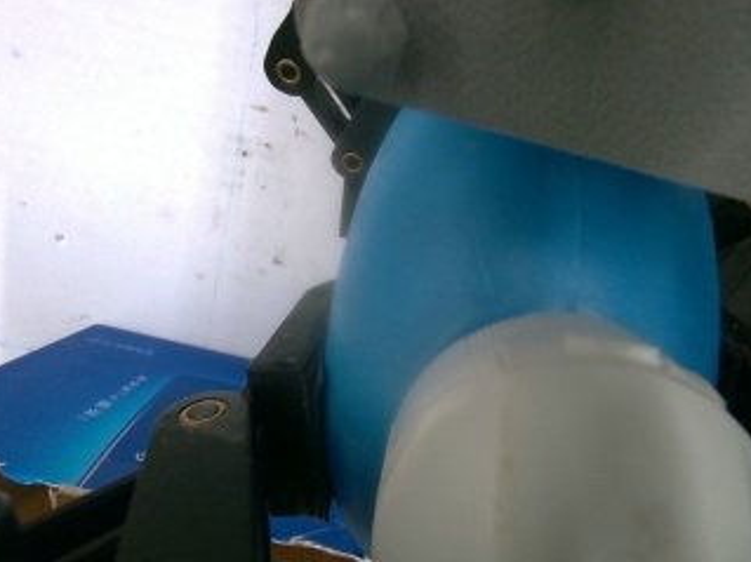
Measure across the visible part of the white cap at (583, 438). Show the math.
Actual size ≈ 4.0 cm
Opposite edges: (389, 438), (749, 438)
Size in the image = 749 - 389 = 360 px
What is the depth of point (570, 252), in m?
0.067
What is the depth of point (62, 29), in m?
0.327
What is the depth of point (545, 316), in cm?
6.4
